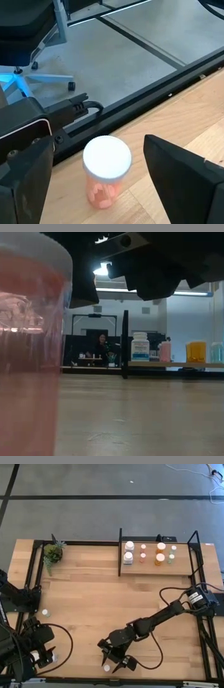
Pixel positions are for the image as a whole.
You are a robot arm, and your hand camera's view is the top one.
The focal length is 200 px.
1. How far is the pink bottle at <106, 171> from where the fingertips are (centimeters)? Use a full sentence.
The separation between the fingertips and the pink bottle at <106, 171> measures 1.4 cm.
